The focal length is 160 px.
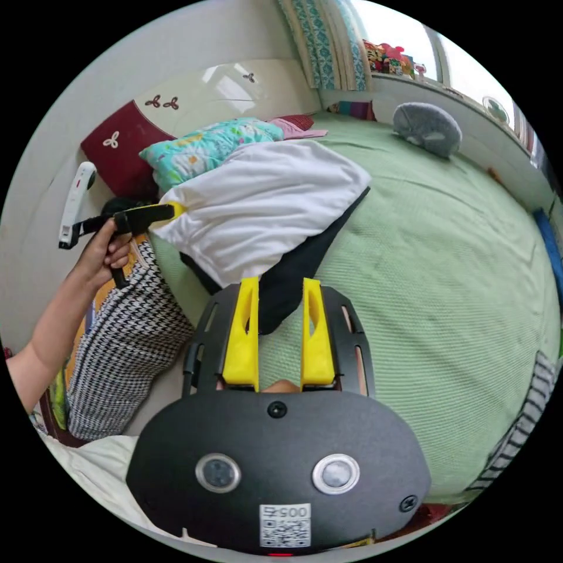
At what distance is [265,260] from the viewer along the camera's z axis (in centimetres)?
23.2

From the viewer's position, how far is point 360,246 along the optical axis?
0.30 m

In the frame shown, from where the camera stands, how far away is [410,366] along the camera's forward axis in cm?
18.5

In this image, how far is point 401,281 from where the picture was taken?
24.6 cm

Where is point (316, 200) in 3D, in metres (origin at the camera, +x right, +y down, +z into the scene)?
(0.060, -0.150, 0.270)

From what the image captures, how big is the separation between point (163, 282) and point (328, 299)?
0.62 m

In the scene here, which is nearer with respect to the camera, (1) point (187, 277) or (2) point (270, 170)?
(2) point (270, 170)

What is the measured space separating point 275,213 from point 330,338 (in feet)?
0.74

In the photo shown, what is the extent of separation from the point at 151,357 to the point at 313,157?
39.03 inches

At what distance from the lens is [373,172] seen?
41.2 centimetres

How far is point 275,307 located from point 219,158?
0.51 m

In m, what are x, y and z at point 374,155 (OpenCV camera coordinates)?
(0.365, -0.513, 0.478)

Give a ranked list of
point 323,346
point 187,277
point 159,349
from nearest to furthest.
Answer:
1. point 323,346
2. point 187,277
3. point 159,349

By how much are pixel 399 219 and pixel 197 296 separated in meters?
0.52

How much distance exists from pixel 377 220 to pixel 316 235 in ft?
0.59

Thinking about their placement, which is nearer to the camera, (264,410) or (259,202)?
(264,410)

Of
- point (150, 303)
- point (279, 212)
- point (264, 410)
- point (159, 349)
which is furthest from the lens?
point (159, 349)

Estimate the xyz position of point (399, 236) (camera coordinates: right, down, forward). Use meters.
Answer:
(0.246, -0.100, 0.291)

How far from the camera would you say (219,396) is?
4.7 cm

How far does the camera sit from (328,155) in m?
0.29

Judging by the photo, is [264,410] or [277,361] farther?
[277,361]

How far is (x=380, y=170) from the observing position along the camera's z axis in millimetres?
414

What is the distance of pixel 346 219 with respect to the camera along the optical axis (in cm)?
28.8
